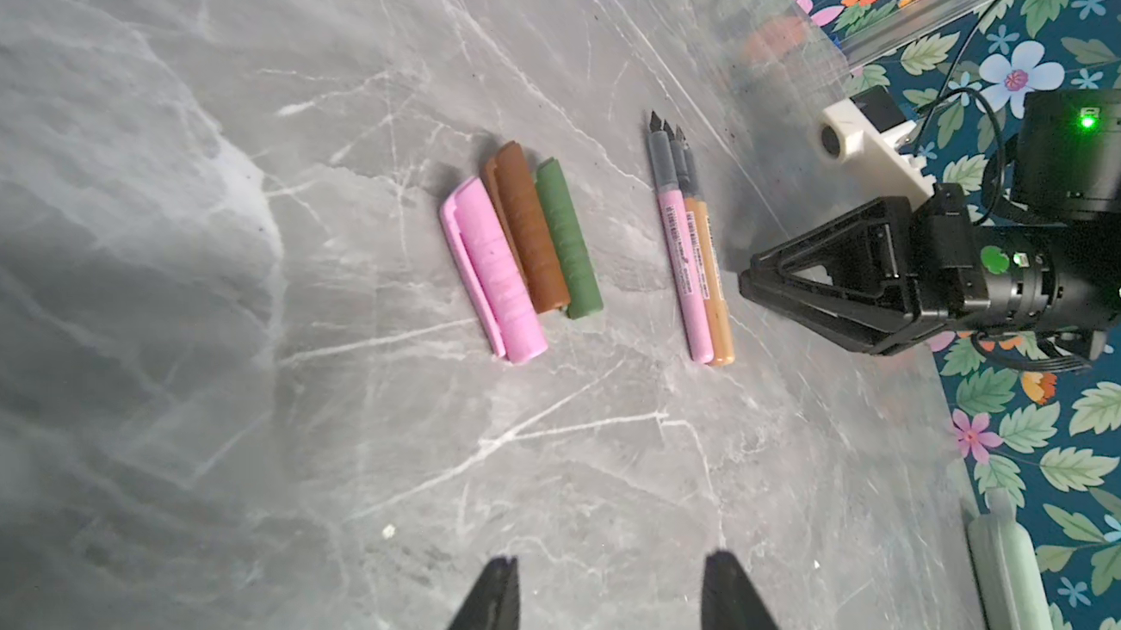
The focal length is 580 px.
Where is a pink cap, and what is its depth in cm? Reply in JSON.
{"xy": [479, 246], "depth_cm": 18.3}
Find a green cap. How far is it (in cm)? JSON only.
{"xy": [548, 178], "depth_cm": 21.6}
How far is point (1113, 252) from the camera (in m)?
0.31
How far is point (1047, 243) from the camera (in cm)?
30.8
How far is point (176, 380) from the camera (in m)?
0.12
